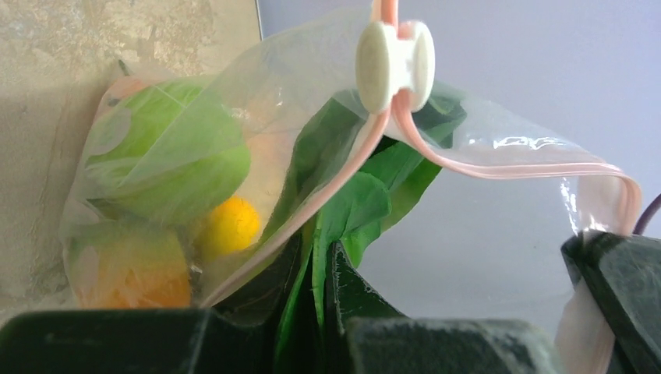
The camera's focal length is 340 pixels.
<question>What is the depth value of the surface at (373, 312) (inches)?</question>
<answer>2.8</answer>
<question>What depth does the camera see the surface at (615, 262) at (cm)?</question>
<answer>10.0</answer>
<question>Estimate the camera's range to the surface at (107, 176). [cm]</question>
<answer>20.8</answer>
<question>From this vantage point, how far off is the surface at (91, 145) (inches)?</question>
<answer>8.9</answer>
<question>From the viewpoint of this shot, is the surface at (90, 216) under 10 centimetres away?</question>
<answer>No.</answer>
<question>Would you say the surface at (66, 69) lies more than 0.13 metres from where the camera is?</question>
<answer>Yes.</answer>
